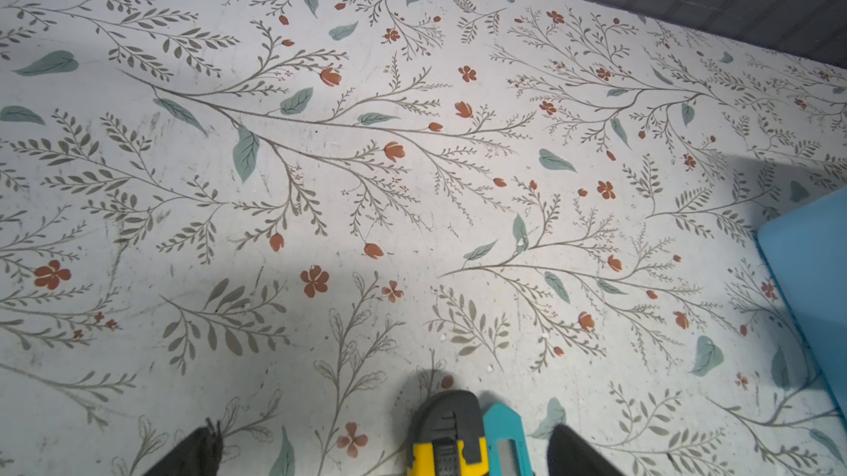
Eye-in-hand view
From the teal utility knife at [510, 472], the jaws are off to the left as seen in the photo.
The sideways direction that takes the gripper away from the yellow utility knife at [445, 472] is left.
